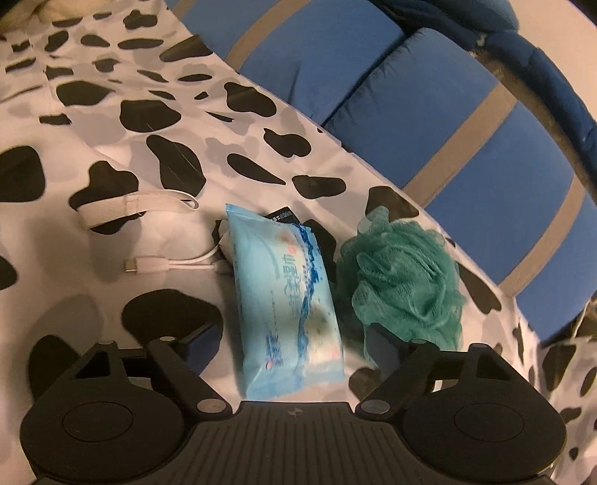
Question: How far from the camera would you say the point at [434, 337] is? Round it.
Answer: about 7 in

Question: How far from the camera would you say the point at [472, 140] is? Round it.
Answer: about 13 in

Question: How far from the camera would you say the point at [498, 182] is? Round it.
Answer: about 13 in

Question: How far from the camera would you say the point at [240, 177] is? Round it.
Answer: about 11 in

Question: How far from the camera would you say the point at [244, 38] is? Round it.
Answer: about 15 in

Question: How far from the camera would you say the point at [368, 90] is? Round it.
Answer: about 15 in

